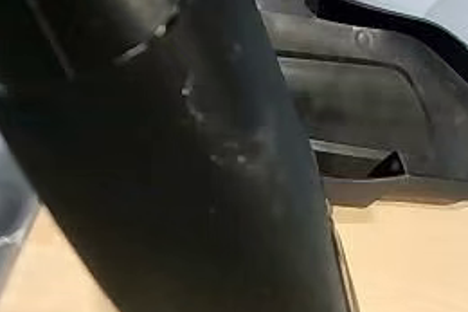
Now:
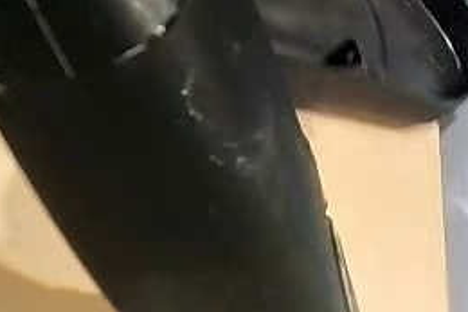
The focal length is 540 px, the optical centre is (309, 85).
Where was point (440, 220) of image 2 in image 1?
out of view
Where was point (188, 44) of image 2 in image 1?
on the gripper
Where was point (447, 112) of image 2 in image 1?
out of view
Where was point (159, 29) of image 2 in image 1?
on the gripper
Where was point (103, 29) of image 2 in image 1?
on the gripper
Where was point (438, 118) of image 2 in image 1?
out of view
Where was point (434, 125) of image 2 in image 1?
out of view
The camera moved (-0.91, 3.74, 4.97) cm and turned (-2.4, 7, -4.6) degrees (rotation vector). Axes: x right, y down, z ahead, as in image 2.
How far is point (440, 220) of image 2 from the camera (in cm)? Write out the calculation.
Match in image 1: out of view, so can't triangulate
Depth by eye ≈ 26.2 cm
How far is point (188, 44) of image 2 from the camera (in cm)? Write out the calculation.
Match in image 1: it moves with the camera, so can't triangulate
Depth by eye ≈ 5.7 cm
